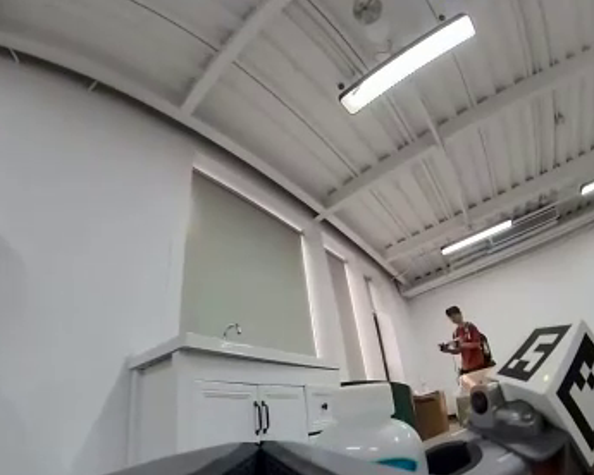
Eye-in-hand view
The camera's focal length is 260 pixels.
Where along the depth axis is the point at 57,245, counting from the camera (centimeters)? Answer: 96.5
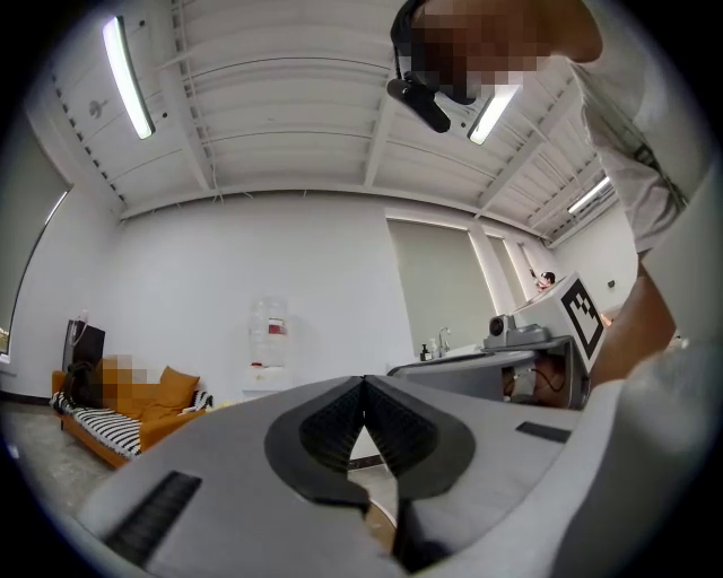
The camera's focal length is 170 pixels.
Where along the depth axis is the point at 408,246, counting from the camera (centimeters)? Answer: 206.3
